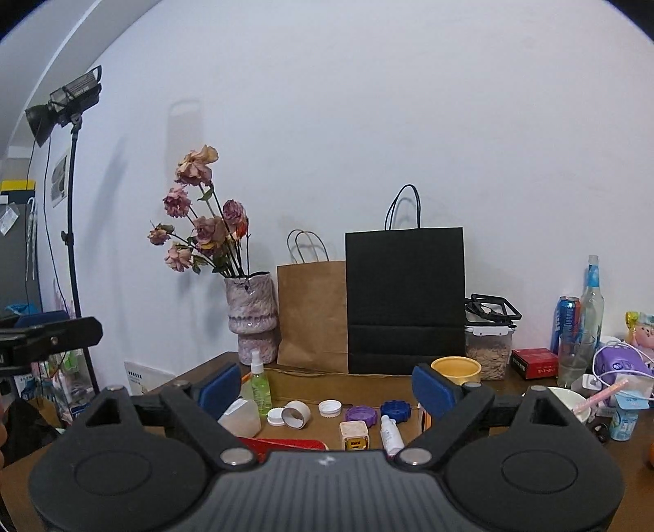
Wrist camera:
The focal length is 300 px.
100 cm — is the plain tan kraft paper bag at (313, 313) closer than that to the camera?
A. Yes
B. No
A
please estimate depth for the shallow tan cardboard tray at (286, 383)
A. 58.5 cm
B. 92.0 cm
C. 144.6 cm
A
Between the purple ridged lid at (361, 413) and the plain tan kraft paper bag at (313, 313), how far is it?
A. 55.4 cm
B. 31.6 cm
B
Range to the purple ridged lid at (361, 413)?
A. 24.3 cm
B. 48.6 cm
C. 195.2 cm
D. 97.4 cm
B
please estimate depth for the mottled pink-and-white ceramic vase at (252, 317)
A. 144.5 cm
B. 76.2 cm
B
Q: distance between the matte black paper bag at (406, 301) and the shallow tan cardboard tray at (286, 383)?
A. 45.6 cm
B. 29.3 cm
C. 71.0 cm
B
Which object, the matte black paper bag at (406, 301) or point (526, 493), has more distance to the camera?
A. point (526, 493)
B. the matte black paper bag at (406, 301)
B
